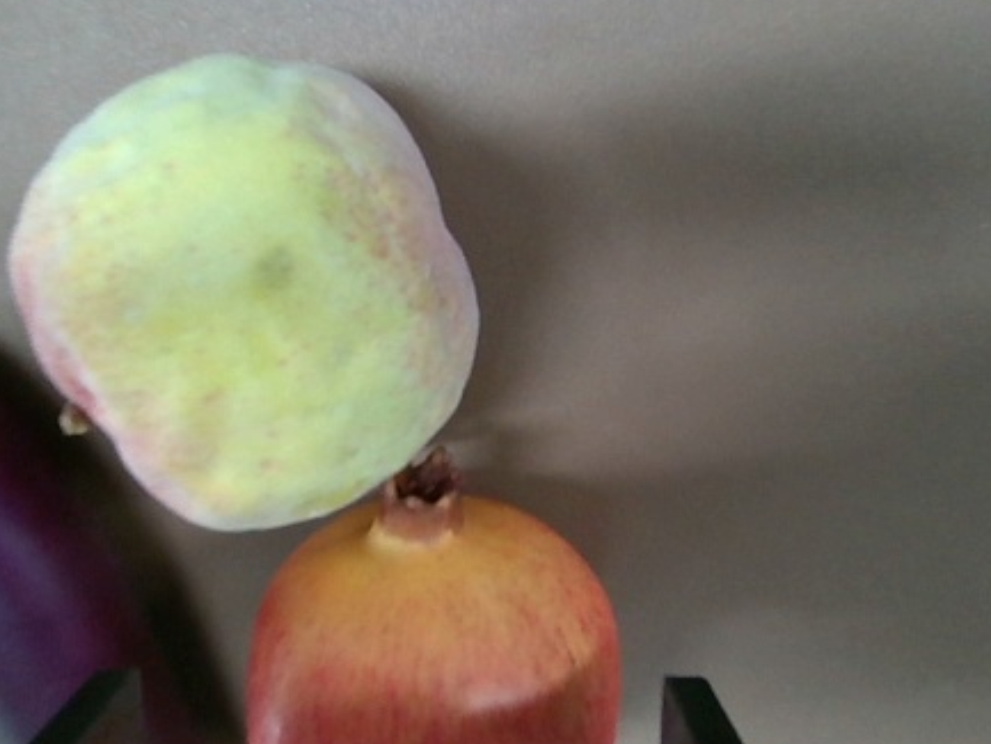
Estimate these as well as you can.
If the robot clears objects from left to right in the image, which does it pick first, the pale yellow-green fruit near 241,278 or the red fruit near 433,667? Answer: the pale yellow-green fruit
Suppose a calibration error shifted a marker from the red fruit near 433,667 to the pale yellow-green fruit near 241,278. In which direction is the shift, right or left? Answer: left
